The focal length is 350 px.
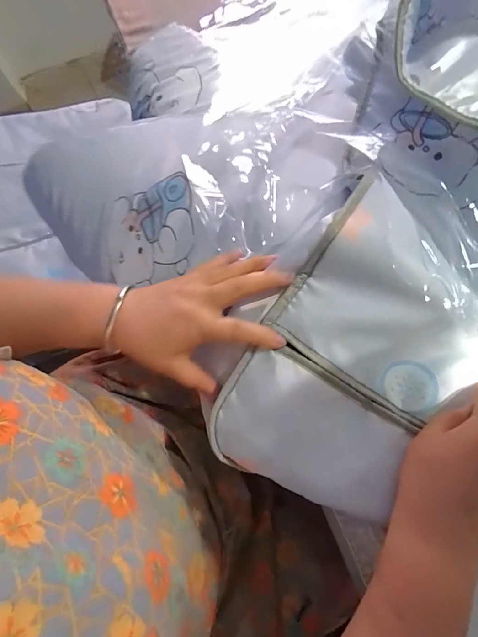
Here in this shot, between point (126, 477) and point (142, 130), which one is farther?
point (142, 130)

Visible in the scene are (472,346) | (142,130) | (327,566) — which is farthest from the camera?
(142,130)

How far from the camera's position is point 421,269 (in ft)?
0.930

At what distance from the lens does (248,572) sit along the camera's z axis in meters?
0.372

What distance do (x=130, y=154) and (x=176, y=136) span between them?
62mm

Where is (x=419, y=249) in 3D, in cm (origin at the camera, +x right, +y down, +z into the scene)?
(15.0, -5.5, 28.6)

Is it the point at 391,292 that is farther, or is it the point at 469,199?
the point at 469,199

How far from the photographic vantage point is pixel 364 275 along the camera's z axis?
0.288 m

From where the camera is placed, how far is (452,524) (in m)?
0.201

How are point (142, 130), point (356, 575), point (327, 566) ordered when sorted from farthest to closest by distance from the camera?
point (142, 130)
point (327, 566)
point (356, 575)

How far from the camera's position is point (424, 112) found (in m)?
0.362

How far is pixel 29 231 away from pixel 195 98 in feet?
2.025

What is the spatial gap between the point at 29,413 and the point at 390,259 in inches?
11.05

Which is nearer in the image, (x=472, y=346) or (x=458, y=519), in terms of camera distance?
(x=458, y=519)

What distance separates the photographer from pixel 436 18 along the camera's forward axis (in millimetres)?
362

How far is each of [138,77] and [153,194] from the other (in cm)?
23.8

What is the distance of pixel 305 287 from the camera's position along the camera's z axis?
31.1cm

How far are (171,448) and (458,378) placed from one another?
0.939ft

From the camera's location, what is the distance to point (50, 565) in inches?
6.76

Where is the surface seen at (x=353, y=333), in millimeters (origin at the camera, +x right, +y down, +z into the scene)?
(99, 15, 294)

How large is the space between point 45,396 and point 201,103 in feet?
1.330

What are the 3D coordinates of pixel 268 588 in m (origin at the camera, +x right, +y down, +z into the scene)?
(0.034, 0.304, 0.366)

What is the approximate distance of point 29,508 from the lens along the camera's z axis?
0.637ft
